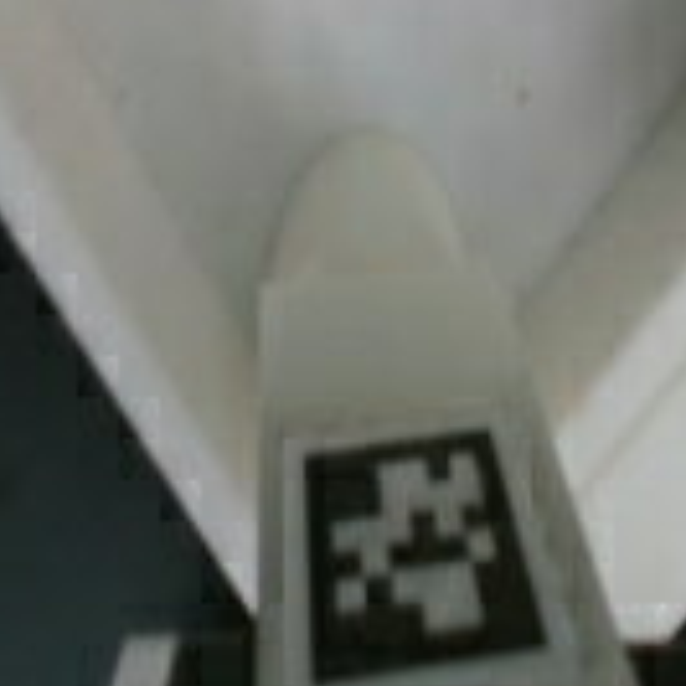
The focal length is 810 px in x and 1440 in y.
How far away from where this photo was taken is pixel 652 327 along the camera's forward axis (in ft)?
0.374

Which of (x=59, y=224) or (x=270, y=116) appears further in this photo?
(x=270, y=116)

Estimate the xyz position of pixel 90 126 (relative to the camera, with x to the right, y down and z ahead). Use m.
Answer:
(-0.039, -0.019, 0.127)

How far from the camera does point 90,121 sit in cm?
12.7

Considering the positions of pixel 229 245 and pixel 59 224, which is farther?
pixel 229 245

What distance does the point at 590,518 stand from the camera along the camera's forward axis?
0.397 ft

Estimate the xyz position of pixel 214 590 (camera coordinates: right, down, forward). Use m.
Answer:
(-0.024, 0.026, 0.157)

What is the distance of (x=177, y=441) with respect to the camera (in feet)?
0.392

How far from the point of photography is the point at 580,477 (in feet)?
0.393

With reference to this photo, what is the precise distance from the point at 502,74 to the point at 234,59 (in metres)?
0.044

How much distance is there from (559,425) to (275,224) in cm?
5.1

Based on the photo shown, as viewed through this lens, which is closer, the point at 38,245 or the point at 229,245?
the point at 38,245

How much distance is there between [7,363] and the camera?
0.473ft

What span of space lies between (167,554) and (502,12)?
8.2cm

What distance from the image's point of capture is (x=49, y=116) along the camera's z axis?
0.388 ft

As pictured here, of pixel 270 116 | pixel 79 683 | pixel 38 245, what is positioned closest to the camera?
pixel 38 245

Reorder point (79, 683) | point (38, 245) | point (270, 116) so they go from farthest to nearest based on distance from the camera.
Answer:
1. point (79, 683)
2. point (270, 116)
3. point (38, 245)

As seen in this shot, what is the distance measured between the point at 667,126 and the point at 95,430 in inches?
4.06

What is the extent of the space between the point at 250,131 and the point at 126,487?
45 mm

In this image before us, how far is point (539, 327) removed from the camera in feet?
0.443

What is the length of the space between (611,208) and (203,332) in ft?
0.225

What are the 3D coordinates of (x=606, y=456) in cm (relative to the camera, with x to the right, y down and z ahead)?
(3.9, 0.9, 11.9)

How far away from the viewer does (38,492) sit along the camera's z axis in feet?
0.494
